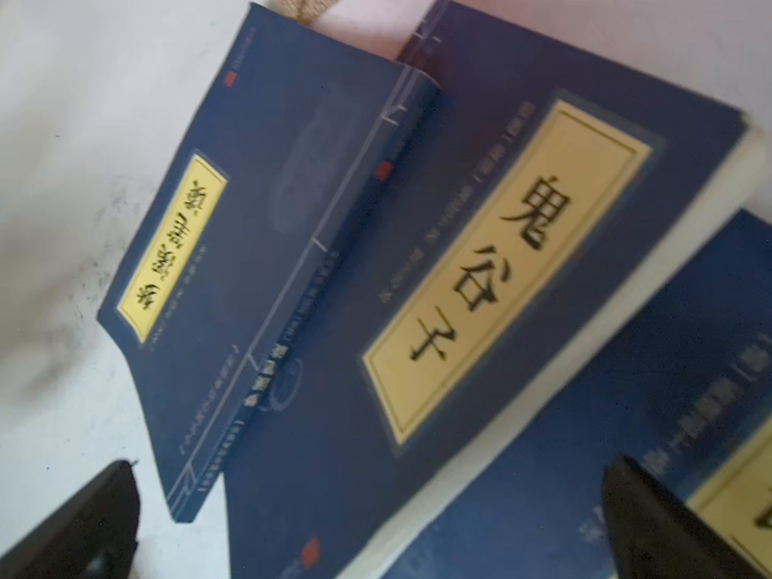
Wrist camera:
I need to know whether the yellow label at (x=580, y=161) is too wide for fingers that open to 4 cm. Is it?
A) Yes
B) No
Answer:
B
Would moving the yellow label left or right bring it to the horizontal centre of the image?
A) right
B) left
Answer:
B
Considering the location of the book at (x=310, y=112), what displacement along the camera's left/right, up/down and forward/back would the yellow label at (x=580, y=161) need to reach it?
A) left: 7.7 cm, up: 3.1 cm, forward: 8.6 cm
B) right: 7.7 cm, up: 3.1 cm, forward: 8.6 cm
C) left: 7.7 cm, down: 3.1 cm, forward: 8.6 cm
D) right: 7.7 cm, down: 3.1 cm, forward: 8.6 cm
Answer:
A
